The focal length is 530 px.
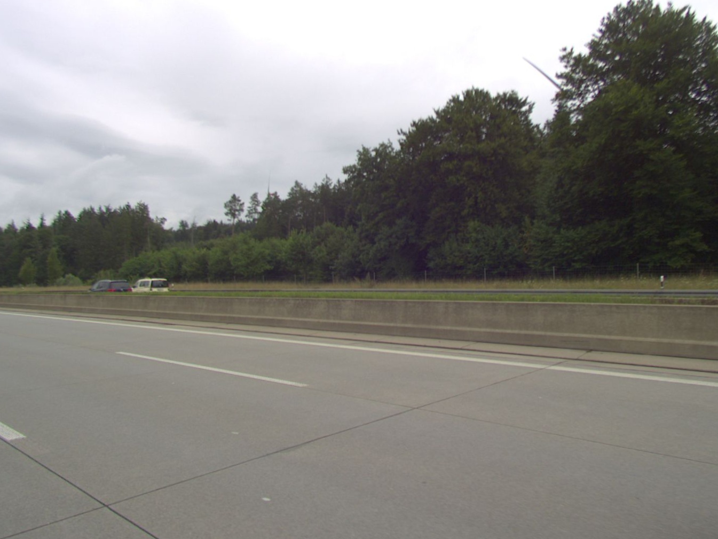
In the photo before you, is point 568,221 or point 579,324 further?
point 568,221

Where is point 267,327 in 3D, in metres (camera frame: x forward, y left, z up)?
(17.24, 2.95, -1.83)

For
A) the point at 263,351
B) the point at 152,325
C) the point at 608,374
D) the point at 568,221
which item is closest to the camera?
the point at 608,374

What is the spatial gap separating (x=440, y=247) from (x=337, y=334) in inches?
1715

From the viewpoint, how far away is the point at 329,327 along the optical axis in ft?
50.9

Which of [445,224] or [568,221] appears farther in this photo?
[445,224]

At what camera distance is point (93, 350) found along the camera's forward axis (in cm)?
1217

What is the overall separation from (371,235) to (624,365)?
60581 mm

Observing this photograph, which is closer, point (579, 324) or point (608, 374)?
point (608, 374)

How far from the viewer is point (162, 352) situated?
467 inches

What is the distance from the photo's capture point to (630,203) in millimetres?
44849

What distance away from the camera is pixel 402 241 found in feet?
193

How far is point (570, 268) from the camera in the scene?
48576mm

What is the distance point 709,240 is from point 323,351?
42.9 m

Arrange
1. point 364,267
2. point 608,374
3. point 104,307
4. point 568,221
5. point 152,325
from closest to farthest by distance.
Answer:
point 608,374 < point 152,325 < point 104,307 < point 568,221 < point 364,267

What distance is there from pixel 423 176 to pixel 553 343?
47.6 metres

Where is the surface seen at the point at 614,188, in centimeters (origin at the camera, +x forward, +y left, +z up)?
(4204, -2037, 626)

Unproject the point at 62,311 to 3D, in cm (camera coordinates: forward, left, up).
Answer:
(3002, 1648, -227)

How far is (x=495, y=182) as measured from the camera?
183 ft

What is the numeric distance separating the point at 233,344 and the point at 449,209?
4480cm

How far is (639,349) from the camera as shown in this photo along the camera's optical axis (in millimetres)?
9800

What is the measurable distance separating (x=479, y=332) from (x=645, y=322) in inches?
137

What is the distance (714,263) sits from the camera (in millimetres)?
42267
